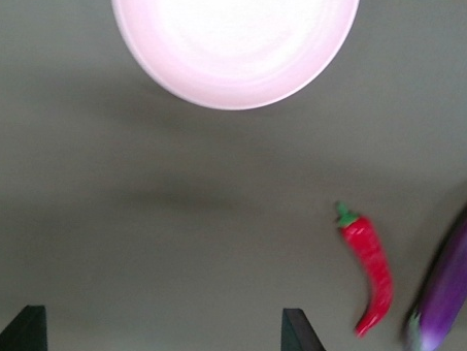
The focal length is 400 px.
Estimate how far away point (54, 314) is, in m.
0.431
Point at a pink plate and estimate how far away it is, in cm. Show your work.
Pixel: (234, 4)
Endpoints: (114, 10), (356, 10)
Apparent size = 356 - 114 = 242 px
Actual size ≈ 19.9 cm
Depth = focal length * actual size / apparent size = 400 * 19.9 / 242 = 32.9 cm
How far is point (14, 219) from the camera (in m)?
0.394
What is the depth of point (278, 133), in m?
0.381
